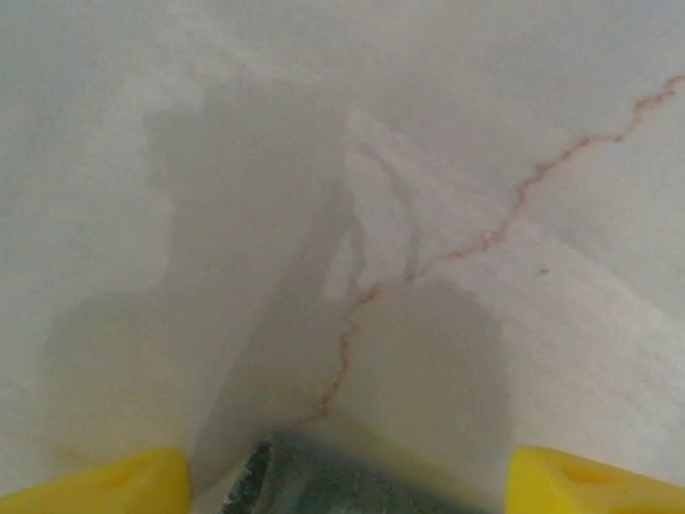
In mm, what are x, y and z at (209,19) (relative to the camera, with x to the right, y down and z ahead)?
(-19, -33, 82)

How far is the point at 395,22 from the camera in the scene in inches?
3.37

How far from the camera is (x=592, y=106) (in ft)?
0.303

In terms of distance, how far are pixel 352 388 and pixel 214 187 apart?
0.126 feet

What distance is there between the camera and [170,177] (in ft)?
0.276

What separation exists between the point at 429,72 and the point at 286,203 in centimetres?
2.9

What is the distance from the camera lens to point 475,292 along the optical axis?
95mm

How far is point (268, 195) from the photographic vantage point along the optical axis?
87mm

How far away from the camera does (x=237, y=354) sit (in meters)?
0.090

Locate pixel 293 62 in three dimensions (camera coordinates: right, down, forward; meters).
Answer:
(-0.007, -0.028, 0.084)

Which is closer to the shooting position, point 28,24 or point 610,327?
point 28,24

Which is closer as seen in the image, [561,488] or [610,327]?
[561,488]

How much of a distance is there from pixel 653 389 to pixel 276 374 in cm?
6.7

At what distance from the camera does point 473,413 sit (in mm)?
98

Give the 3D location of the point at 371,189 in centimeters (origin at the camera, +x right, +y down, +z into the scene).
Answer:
(0.4, -1.0, 8.9)

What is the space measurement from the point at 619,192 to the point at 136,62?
3.07 inches

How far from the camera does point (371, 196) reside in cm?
8.9

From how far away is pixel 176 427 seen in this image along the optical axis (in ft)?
0.296

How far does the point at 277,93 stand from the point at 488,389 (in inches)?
2.32
